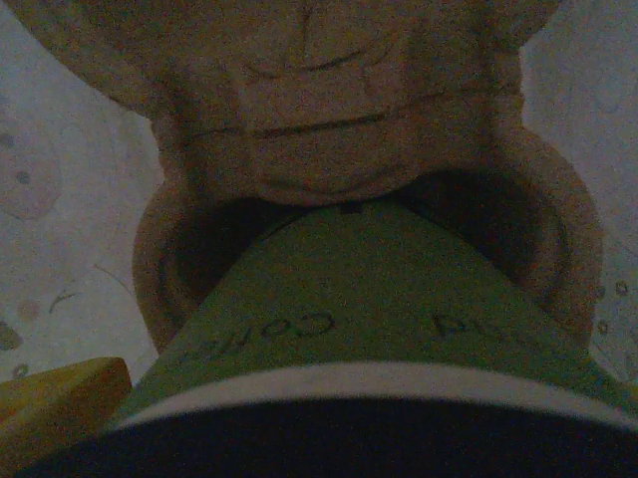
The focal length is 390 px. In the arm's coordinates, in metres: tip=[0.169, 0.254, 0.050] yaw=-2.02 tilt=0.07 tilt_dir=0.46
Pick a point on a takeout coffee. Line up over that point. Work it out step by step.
Takeout coffee: pixel (328, 298)
Going straight down, the gripper lands at: (328, 289)
Offset right in the picture ≈ 0.001 m
Offset up in the picture ≈ 0.036 m, after correcting for the viewing angle (in raw pixels, the point is below the landing spot)
Picture right, in the arm's axes = (cos(yaw), sin(yaw)) = (cos(-2.02), sin(-2.02)) = (-0.434, -0.901)
Picture up, in the arm's axes = (-sin(yaw), cos(yaw)) = (0.901, -0.434)
Move = offset right × picture right + offset up × picture up = 0.001 × (-0.434, -0.901) + 0.036 × (0.901, -0.434) = (0.032, -0.017) m
Target = tip + move = (0.169, 0.254) + (0.032, -0.017) = (0.201, 0.237) m
Distance to move = √(0.032² + (-0.017)²) = 0.036 m
Already lined up (within 0.02 m)? 0.036 ≥ 0.02, so no
